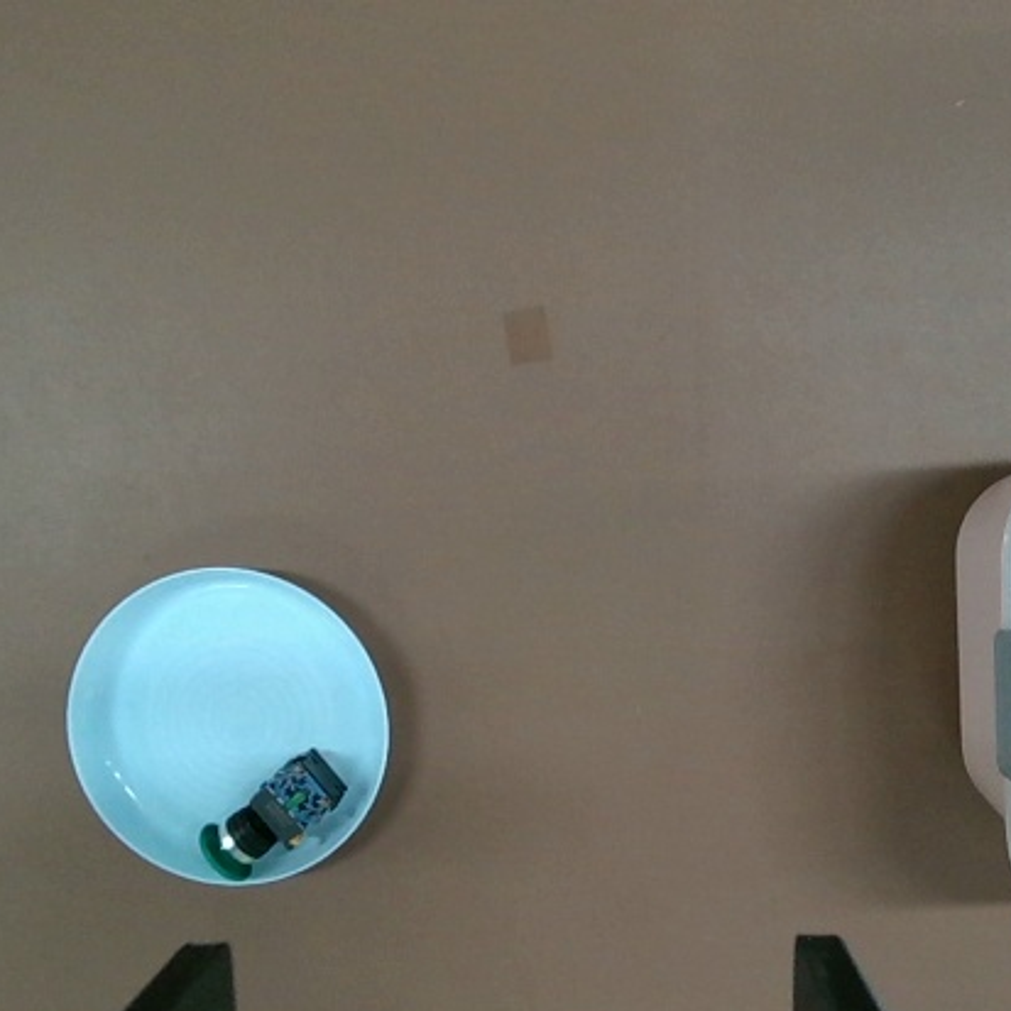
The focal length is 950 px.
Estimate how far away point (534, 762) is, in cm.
55.4
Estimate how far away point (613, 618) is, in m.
0.543
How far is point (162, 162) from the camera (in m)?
0.521
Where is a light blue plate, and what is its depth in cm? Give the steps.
Location: (221, 671)
Opposite edges: (67, 725), (387, 725)
Apparent span = 387 − 67 = 320 px
Physical span ≈ 18.6 cm
Distance = focal length × physical span / apparent span = 950 × 18.6 / 320 = 55.2 cm
